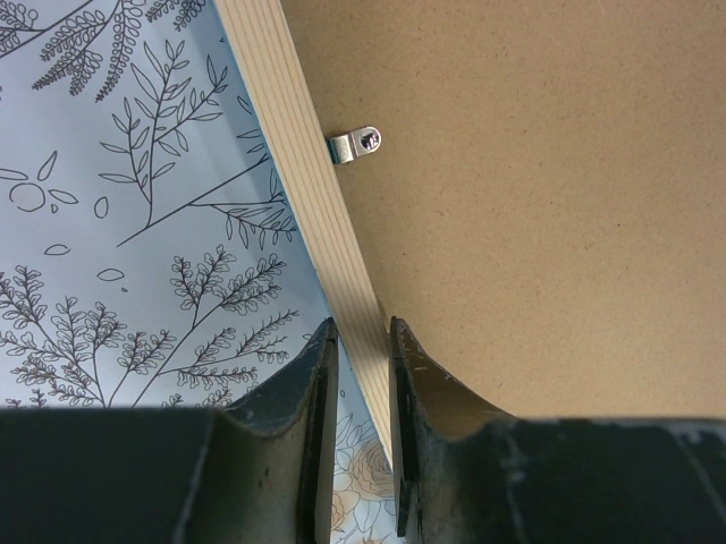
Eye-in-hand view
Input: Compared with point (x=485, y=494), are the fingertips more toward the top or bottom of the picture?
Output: top
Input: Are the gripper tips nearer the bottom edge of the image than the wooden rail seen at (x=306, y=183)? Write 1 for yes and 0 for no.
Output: 1
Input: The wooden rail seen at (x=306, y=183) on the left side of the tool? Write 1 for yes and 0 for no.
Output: 1
